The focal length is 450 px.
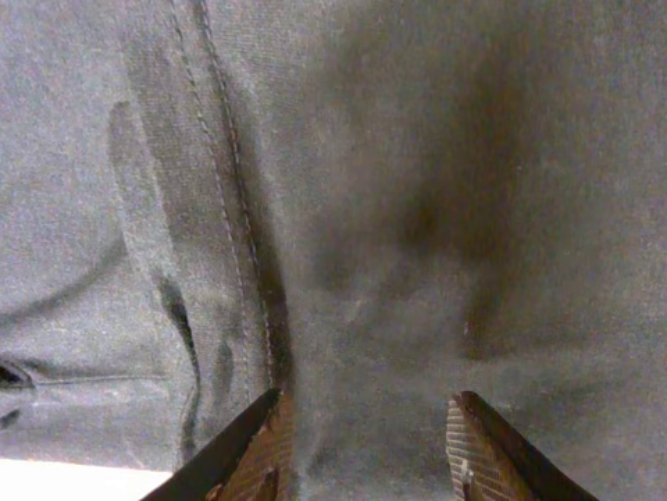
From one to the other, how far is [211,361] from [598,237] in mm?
135

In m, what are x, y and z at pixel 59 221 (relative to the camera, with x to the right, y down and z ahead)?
(-0.092, -0.010, 0.158)

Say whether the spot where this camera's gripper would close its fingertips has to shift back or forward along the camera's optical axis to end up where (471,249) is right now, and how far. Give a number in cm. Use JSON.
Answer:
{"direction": "forward", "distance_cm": 4.6}

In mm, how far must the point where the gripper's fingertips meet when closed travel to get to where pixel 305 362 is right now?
72

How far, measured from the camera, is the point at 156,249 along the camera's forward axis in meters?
0.151

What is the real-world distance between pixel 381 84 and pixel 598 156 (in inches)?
2.61

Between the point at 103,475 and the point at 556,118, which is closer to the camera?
the point at 556,118

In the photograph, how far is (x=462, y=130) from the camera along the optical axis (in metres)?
0.127

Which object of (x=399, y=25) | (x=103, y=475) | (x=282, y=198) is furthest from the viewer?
(x=103, y=475)

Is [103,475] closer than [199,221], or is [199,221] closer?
[199,221]

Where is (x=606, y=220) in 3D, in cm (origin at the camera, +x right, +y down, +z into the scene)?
(8.4, -0.9, 13.1)

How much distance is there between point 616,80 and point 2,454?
0.273m

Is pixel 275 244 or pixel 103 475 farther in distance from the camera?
pixel 103 475

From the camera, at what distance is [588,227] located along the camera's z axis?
133 mm

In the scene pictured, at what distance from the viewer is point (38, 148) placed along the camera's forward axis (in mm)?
149

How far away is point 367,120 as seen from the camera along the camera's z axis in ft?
0.423

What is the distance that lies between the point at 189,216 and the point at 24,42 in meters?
0.068

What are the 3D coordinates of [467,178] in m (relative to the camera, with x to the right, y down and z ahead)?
(0.040, -0.021, 0.132)

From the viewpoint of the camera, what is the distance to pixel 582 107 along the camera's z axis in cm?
12.1

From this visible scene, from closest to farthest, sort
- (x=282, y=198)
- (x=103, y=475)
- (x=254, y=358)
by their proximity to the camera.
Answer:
(x=282, y=198) → (x=254, y=358) → (x=103, y=475)

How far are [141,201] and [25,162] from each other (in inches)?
1.59

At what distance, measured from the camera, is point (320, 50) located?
0.122m

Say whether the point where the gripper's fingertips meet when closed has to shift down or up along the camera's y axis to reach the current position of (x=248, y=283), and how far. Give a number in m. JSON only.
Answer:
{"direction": "up", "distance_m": 0.024}

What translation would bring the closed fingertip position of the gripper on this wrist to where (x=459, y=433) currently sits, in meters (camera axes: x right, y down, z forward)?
(0.018, 0.002, -0.007)

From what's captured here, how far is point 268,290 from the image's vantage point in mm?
154

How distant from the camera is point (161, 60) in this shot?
0.129 metres

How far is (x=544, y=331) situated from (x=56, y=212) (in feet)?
0.548
